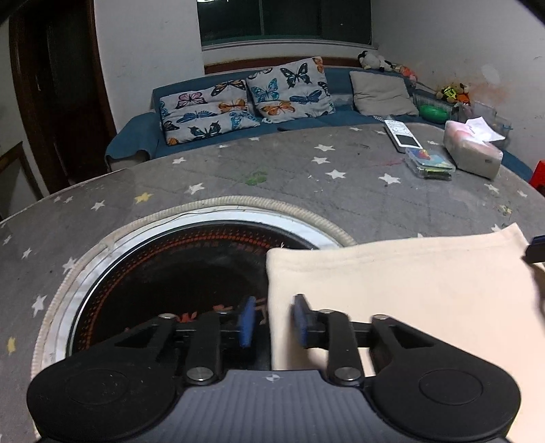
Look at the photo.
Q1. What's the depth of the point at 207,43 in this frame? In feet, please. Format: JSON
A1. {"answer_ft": 6.1}

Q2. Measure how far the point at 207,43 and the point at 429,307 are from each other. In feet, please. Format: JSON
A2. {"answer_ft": 8.8}

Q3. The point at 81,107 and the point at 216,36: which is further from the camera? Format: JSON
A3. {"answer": "point at 216,36"}

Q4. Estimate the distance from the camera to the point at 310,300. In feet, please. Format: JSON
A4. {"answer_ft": 0.5}

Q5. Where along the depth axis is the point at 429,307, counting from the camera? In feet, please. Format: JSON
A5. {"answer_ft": 0.5}

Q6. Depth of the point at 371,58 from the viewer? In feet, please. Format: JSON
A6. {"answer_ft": 5.8}

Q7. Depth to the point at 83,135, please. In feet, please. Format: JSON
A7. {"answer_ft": 5.5}

